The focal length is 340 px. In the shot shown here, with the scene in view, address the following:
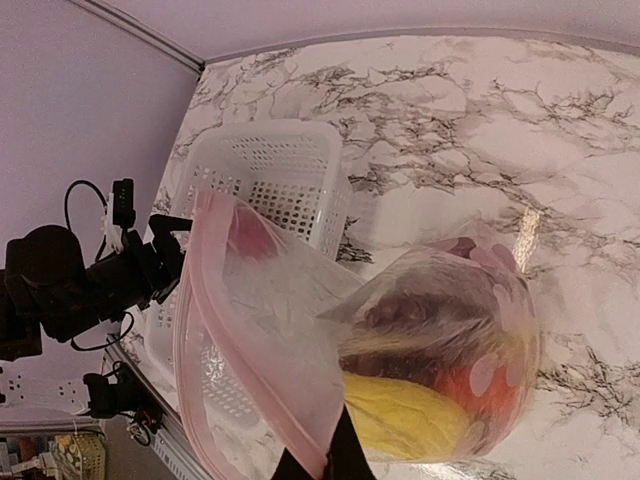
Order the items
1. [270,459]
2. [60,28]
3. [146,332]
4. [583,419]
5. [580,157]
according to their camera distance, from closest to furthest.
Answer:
[583,419] < [580,157] < [270,459] < [146,332] < [60,28]

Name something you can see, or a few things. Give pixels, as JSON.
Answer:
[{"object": "orange fruit", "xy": [481, 385]}, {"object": "dark grapes", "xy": [420, 310]}]

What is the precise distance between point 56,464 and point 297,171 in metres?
1.222

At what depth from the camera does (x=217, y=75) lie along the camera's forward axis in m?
0.684

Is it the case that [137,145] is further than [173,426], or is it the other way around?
[137,145]

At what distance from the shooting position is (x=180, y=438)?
535mm

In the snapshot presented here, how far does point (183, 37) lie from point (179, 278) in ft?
2.069

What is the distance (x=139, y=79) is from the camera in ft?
2.260

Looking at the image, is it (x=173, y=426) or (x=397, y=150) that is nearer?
(x=397, y=150)

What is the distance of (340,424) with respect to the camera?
7.5cm

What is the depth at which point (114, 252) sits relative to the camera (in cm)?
32.5

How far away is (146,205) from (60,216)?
22.0 cm

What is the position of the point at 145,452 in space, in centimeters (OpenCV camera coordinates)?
(-36.8, 47.6, 60.0)

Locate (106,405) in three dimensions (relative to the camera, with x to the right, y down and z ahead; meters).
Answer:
(-0.403, 0.330, 0.540)

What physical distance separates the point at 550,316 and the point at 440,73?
0.312 m

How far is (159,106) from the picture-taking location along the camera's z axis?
2.452 ft

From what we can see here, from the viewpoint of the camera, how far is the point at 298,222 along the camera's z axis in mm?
463

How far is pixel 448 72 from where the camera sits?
37.7cm
